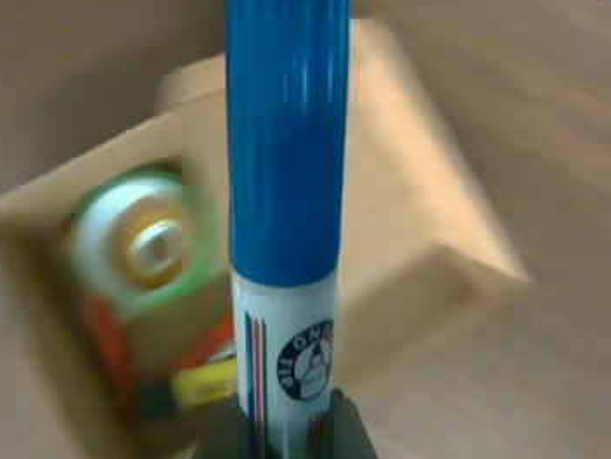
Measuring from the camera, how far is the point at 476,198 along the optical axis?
0.434m

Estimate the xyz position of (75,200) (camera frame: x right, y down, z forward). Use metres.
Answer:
(-0.163, -0.021, 0.391)

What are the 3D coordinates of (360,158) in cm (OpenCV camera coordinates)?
(4.3, -5.5, 43.7)

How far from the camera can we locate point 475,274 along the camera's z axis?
427 mm

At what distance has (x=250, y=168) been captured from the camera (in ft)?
0.230

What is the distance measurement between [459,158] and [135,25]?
0.917ft

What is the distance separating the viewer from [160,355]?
1.356 feet

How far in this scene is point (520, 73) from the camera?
0.447 metres

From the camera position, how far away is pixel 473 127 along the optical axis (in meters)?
0.441

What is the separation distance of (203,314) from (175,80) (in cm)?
18.5

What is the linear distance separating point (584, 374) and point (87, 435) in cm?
34.9

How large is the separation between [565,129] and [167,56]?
31.9 centimetres

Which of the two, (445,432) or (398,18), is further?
(398,18)

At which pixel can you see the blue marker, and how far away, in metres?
[288, 115], 0.067 metres

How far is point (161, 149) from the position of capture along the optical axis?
399mm

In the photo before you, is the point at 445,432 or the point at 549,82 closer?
the point at 445,432

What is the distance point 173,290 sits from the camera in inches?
16.48
